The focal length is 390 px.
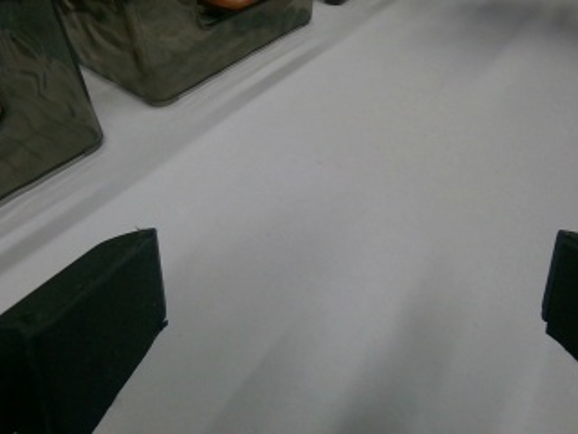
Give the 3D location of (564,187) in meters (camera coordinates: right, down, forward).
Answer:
(0.146, -0.016, 0.196)

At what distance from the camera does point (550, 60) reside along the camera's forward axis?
281 millimetres

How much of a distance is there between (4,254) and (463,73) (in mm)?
278

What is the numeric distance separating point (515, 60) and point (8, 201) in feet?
1.065

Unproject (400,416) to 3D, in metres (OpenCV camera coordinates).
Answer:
(0.036, 0.065, 0.125)

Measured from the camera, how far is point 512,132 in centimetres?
22.3

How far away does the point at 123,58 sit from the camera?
0.205 meters

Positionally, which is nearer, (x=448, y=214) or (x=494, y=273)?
(x=494, y=273)

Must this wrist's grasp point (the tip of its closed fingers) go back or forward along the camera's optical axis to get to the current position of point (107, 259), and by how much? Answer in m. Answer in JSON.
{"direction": "back", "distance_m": 0.036}

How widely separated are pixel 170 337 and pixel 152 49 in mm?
138

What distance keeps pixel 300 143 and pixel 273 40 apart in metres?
0.102

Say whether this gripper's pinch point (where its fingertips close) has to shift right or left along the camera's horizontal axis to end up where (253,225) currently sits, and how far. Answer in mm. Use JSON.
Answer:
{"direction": "left", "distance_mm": 33}

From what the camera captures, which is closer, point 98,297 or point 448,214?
point 98,297

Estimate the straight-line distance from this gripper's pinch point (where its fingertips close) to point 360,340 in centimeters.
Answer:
4.8

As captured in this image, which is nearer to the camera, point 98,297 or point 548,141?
point 98,297

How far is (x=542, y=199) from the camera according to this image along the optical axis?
0.189 metres

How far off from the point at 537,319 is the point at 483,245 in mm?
37

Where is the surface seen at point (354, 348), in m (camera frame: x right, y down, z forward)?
(0.024, 0.047, 0.139)

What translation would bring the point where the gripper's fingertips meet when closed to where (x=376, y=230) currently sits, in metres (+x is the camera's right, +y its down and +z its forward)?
(0.021, -0.001, 0.061)

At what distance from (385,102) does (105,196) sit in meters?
0.163

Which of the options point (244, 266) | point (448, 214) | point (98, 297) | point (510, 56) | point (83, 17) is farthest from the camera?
point (510, 56)

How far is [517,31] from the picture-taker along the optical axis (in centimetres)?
30.9

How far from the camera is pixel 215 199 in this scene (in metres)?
0.181

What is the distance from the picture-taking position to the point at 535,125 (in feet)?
0.752

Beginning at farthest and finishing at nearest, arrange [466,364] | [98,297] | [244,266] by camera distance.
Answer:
[244,266] > [466,364] > [98,297]

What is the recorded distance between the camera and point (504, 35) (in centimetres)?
30.3

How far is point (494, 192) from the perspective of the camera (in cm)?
19.1
